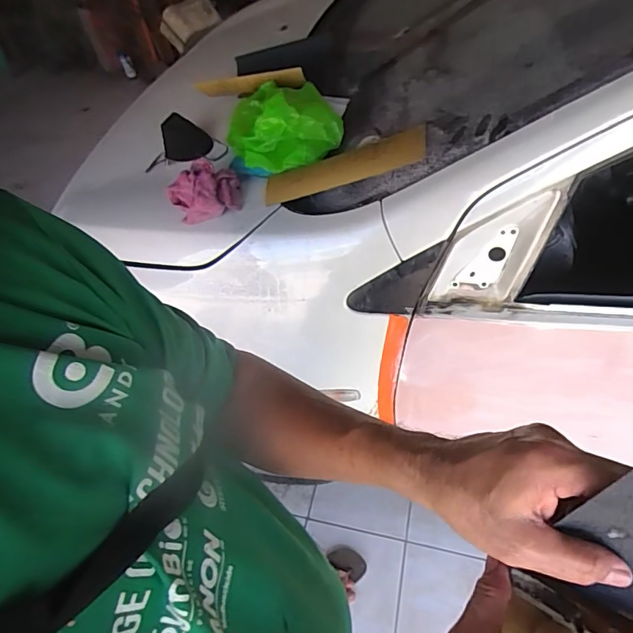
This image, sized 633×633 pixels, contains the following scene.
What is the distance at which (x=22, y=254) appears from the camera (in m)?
0.236

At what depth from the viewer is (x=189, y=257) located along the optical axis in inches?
33.26

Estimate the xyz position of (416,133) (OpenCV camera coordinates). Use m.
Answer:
(0.157, -0.286, 0.722)

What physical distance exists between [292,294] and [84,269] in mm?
552

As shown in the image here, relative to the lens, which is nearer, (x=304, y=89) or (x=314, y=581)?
(x=314, y=581)

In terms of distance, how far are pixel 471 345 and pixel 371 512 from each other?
880mm

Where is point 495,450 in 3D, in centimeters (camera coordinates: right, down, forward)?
(11.2, 8.4, 29.0)

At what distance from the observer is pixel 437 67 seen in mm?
798

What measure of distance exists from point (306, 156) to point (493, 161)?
0.344 metres

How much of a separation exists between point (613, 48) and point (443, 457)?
1.853 feet

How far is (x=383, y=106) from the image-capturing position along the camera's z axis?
82.7 cm

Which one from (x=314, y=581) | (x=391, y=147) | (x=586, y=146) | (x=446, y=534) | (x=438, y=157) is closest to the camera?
(x=314, y=581)

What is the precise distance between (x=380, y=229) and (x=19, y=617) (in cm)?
61.7

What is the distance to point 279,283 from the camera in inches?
31.76

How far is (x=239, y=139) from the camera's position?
2.847ft

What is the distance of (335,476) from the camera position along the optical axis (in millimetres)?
371

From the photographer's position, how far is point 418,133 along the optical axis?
72.1cm

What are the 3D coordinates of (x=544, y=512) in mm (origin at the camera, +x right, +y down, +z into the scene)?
(136, 117, 276)

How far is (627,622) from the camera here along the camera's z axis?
0.287 m

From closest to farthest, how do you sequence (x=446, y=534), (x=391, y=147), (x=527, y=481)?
(x=527, y=481), (x=391, y=147), (x=446, y=534)

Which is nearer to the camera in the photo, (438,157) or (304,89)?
(438,157)

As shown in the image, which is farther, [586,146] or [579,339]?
[579,339]

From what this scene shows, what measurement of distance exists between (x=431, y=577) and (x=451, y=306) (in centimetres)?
93.8
